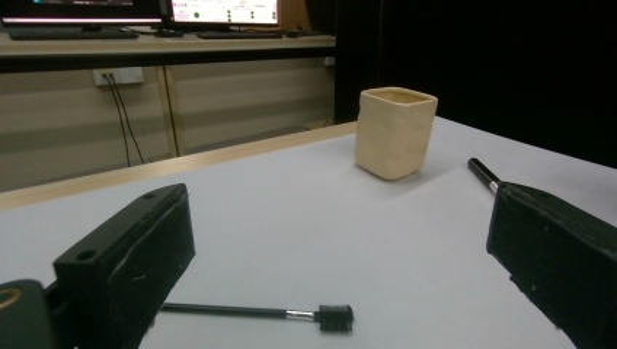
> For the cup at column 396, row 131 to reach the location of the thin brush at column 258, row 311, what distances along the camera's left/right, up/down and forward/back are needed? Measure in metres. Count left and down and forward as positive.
[0.147, 0.157, -0.157]
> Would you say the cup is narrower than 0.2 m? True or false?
true
